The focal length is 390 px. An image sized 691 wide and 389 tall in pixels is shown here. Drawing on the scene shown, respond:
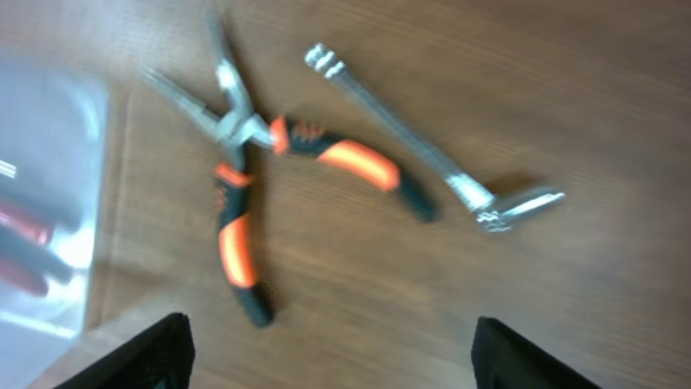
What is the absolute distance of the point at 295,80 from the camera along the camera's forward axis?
7.69 inches

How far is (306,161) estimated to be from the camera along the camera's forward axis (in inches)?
7.99

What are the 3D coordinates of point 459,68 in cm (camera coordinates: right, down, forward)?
(5.6, -6.2, 19.0)

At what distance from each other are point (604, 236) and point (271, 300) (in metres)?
0.180

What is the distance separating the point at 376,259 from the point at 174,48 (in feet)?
0.506

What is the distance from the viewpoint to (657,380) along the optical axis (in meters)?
0.213

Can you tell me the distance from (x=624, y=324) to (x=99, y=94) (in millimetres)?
307

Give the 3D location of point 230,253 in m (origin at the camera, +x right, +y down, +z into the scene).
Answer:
(-0.063, 0.032, 0.208)

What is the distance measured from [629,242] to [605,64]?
0.090m

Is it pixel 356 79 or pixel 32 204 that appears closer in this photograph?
pixel 356 79

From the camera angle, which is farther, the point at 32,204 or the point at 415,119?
the point at 32,204

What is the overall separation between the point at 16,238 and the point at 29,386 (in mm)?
100

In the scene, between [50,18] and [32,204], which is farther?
[32,204]

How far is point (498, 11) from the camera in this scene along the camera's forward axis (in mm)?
184

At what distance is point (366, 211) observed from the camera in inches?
8.10

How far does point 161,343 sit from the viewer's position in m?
0.077

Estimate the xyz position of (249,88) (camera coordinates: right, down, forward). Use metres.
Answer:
(-0.050, -0.055, 0.198)

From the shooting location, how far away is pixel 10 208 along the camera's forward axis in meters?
0.219

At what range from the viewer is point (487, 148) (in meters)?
0.196

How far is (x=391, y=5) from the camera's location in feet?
0.611

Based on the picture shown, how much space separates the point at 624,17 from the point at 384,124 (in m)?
0.120
